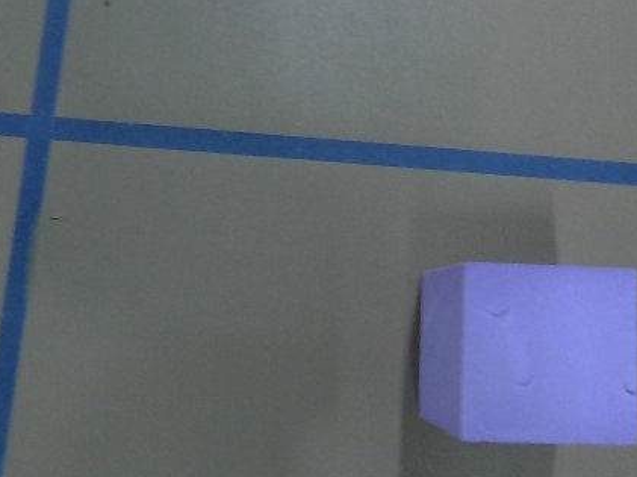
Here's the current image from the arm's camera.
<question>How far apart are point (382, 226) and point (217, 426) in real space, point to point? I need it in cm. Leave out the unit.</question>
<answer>9.8</answer>
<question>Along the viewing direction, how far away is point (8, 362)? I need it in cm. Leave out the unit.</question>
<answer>25.7</answer>
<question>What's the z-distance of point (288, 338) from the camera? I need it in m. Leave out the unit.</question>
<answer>0.262</answer>
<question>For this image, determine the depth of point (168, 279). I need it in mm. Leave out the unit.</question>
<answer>263</answer>
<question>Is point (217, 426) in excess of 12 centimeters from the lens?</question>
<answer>yep</answer>
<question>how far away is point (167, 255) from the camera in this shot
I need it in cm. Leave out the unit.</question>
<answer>26.4</answer>
